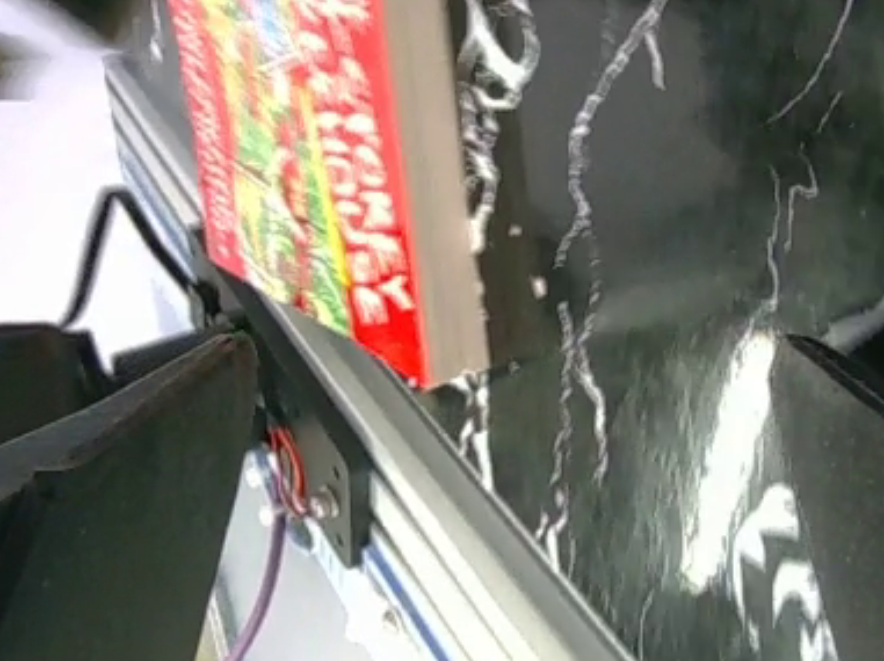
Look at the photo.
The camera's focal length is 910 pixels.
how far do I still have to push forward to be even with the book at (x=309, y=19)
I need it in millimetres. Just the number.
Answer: 130
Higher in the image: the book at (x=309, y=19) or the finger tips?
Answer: the book at (x=309, y=19)
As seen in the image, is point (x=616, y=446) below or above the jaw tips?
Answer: below
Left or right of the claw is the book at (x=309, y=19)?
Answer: left
